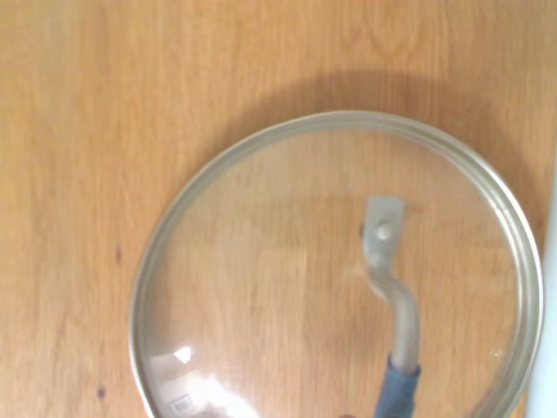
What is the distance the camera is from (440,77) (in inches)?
8.35

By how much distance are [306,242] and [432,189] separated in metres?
0.06

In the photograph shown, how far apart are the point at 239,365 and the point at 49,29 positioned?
155mm

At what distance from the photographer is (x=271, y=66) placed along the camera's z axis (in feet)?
0.69

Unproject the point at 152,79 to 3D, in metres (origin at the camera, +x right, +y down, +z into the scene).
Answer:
(-0.053, -0.053, 0.208)

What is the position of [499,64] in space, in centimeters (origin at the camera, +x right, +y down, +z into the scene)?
(8.6, -6.0, 21.3)

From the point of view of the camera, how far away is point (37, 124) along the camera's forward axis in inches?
8.23

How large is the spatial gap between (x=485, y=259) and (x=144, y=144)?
0.15 meters

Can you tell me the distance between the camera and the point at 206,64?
20.8 cm

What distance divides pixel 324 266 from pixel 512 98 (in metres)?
0.10

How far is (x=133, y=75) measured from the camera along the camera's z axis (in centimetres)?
20.8

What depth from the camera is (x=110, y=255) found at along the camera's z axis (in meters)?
0.22

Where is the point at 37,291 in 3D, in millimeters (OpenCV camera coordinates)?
(-103, 33, 218)

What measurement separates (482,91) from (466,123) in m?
0.01

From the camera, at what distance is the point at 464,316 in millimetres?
222

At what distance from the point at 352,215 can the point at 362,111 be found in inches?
1.69

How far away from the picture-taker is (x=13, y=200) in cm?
21.3

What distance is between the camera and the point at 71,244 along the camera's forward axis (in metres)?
0.22
